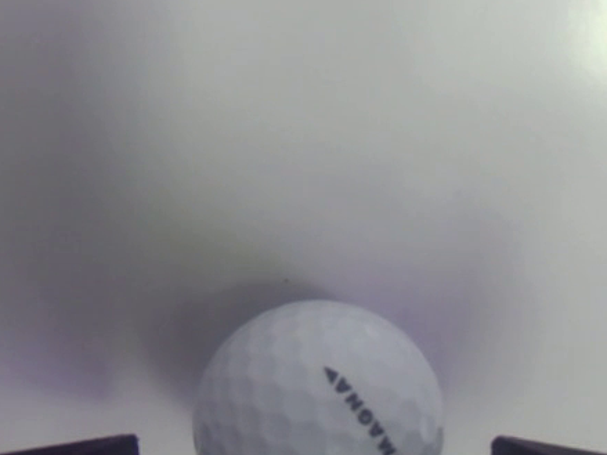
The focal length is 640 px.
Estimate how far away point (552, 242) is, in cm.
11.2
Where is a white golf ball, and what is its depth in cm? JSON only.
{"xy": [317, 425], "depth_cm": 9.2}
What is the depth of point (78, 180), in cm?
11.1
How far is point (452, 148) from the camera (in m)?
0.105
